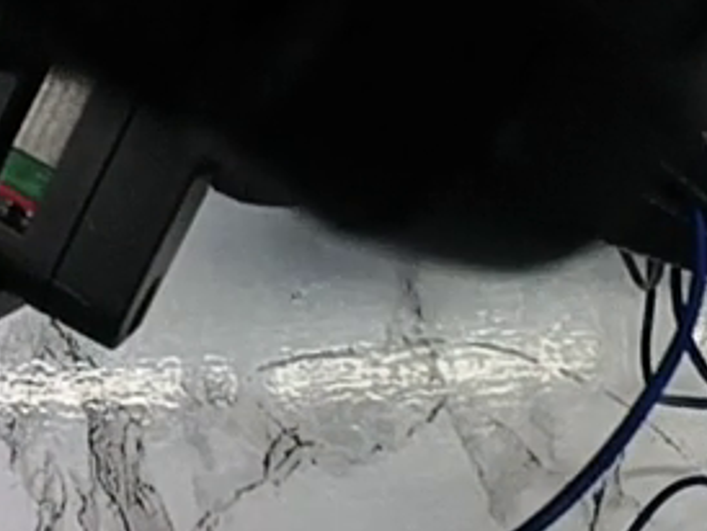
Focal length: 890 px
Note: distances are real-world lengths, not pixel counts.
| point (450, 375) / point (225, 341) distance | 2.0 inches |
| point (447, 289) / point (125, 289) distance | 4.1 inches |
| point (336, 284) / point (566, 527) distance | 2.8 inches |
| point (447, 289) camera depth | 7.4 inches |
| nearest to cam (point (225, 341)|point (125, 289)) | point (125, 289) |
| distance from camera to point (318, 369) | 7.6 inches |
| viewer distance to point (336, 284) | 7.7 inches |
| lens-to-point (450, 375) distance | 7.3 inches |
